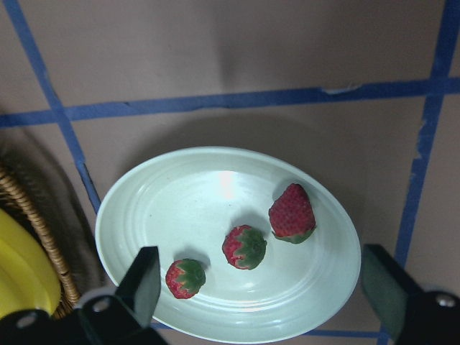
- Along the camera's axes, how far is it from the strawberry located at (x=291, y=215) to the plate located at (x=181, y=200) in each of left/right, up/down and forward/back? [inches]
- 2.9 inches left, 0.2 inches up, 1.6 inches forward.
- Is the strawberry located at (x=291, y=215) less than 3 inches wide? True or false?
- True.
